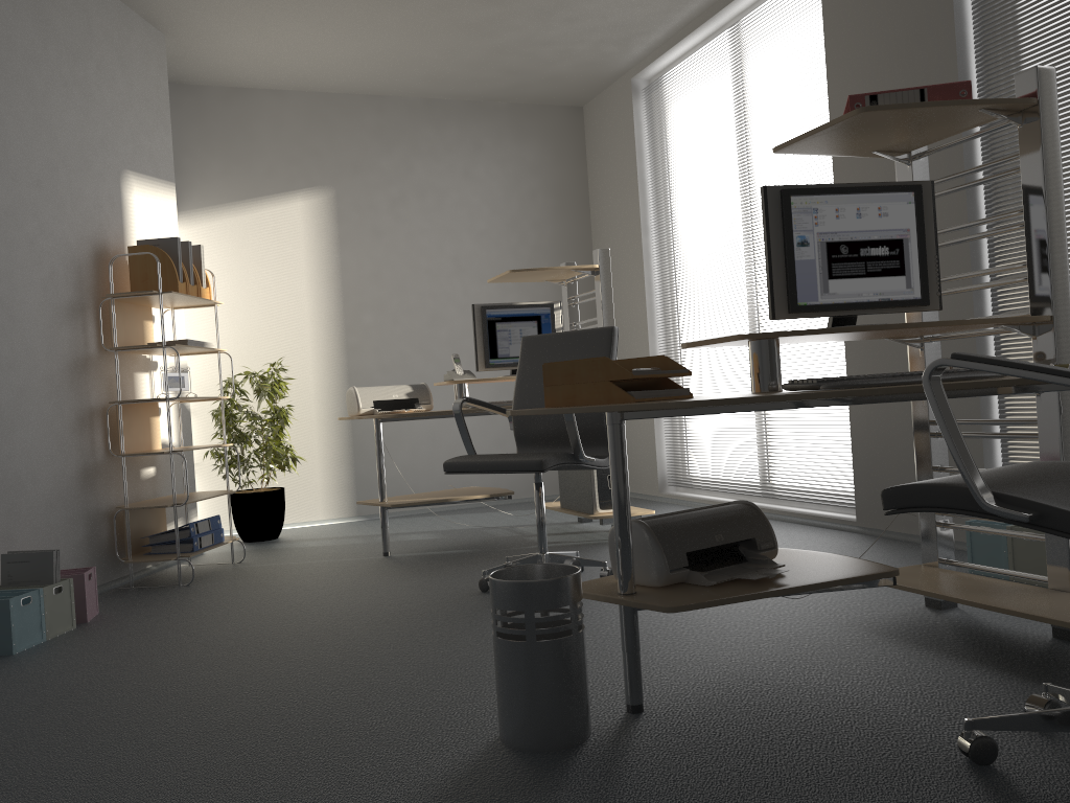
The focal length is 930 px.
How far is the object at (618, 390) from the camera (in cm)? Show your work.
Opposite edges: (544, 399), (687, 388)
Actual size: about 36.9 cm
Size in the image = sqrt((687 - 544)^2 + (399 - 388)^2) = 143 px
Distance from the camera = focal length * actual size / size in the image = 930 * 36.9 / 143 = 240.0 cm
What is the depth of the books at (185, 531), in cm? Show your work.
Opposite edges: (144, 544), (221, 523)
Actual size: about 39.7 cm
Size in the image = sqrt((221 - 144)^2 + (544 - 523)^2) = 80 px
Distance from the camera = focal length * actual size / size in the image = 930 * 39.7 / 80 = 461.5 cm
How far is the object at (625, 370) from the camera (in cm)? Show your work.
Opposite edges: (543, 375), (683, 365)
Actual size: about 35.9 cm
Size in the image = sqrt((683 - 543)^2 + (375 - 365)^2) = 140 px
Distance from the camera = focal length * actual size / size in the image = 930 * 35.9 / 140 = 238.5 cm
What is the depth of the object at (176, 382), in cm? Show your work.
Opposite edges: (153, 385), (191, 378)
Actual size: about 19.0 cm
Size in the image = sqrt((191 - 153)^2 + (385 - 378)^2) = 39 px
Distance from the camera = focal length * actual size / size in the image = 930 * 19.0 / 39 = 453.1 cm
